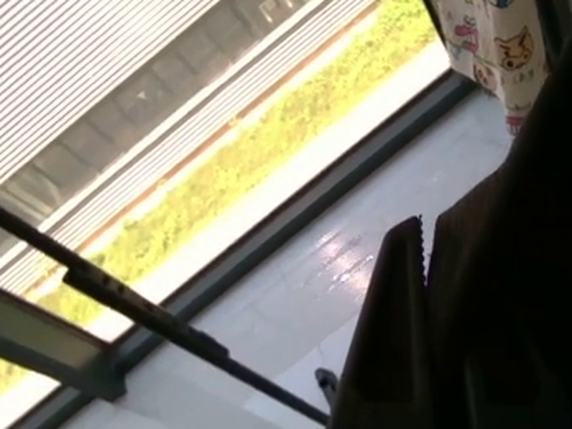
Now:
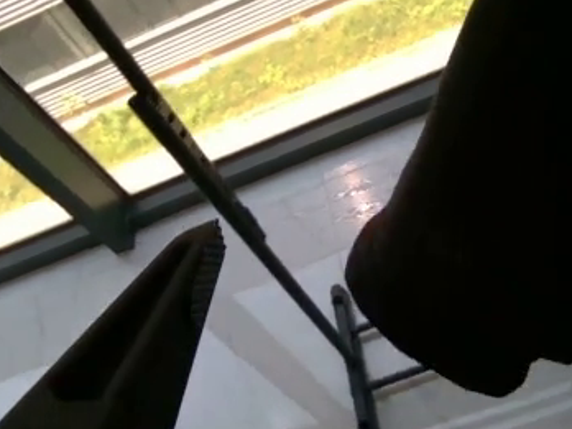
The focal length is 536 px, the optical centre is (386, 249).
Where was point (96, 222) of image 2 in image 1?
[83, 380]
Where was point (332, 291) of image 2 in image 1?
[317, 376]
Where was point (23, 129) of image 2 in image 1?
out of view
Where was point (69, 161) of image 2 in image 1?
[45, 332]
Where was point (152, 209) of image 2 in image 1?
[133, 350]
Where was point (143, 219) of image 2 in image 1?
[129, 361]
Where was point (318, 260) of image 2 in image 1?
[298, 349]
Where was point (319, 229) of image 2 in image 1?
[292, 319]
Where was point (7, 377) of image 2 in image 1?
out of view
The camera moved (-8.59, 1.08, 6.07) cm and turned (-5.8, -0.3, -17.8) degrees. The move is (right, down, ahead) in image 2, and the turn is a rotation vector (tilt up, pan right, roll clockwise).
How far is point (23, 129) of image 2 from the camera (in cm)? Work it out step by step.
In image 1: out of view, so can't triangulate
Estimated depth ~ 108.4 cm
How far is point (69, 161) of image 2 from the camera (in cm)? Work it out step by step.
In image 1: (45, 332)
Lens distortion: small
With the camera's turn undone = (45, 332) rotated by (5.8, 0.3, 17.8) degrees = (48, 171)
Parallax in x = 48 - 69 = -21 px
Pixels from centre = 48 - 386 = -338 px
Depth = (focal length * move right - pixels from centre * move ahead) / parallax = (536 * (-8.59) - (-338) * 6.07) / (-21) = (-4604.24 - (-2051.66)) / (-21) = -2552.58 / (-21) = 121.6 cm
